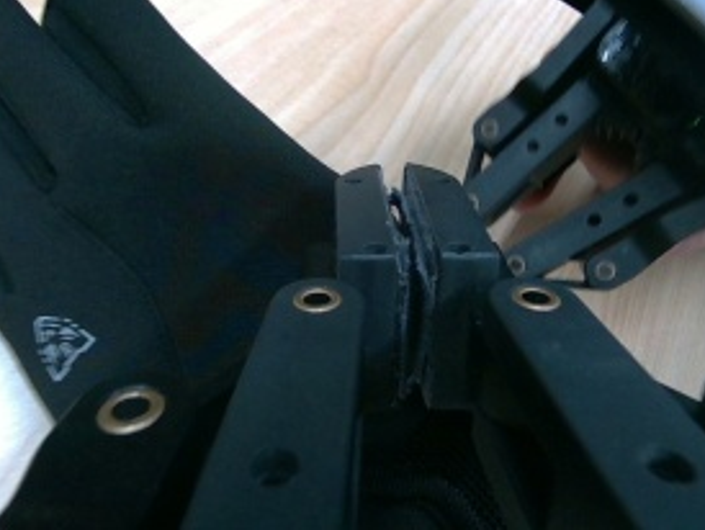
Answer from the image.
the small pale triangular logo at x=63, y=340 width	15 millimetres
